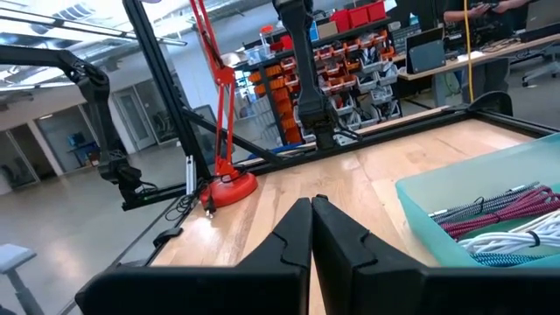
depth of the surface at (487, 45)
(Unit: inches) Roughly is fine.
about 99 inches
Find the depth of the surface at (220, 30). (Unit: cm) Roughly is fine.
about 468 centimetres
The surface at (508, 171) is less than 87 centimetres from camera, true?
yes
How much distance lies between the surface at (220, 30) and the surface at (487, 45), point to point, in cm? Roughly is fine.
about 374 centimetres
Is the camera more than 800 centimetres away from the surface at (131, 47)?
no
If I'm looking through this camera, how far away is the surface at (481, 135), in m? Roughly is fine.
about 0.59 metres
